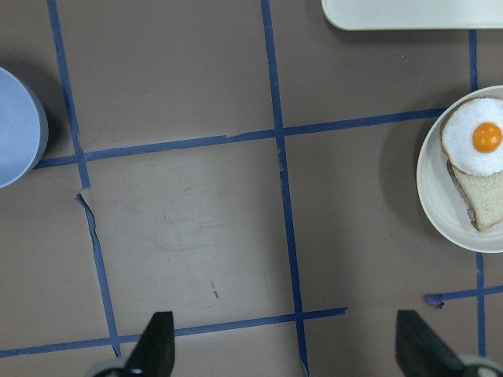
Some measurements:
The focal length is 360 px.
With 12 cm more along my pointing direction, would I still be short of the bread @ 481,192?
yes
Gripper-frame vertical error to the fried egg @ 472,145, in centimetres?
up by 7.9 cm
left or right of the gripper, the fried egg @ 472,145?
right
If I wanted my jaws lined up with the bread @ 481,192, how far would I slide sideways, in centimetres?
right by 25.9 cm
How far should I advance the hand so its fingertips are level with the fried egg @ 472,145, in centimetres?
roughly 27.1 cm
